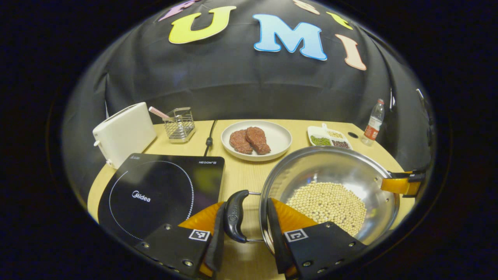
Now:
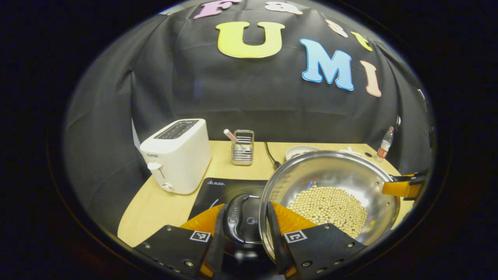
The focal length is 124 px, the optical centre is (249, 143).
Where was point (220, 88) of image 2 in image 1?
[169, 72]
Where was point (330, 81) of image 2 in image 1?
[292, 50]
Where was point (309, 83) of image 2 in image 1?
[265, 54]
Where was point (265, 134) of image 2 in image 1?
[217, 113]
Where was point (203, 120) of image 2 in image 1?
[143, 103]
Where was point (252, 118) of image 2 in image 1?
[201, 97]
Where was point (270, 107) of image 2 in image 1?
[218, 83]
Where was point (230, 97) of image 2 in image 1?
[178, 79]
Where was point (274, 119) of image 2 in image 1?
[224, 95]
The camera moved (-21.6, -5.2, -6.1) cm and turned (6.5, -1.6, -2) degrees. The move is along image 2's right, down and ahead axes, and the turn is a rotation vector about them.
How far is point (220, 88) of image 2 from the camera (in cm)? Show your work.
Same point in image 1: (169, 72)
Lens distortion: too large to triangulate
Depth ≈ 51.5 cm
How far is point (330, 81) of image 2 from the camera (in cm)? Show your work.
Same point in image 1: (292, 50)
Lens distortion: too large to triangulate
Depth ≈ 49.0 cm
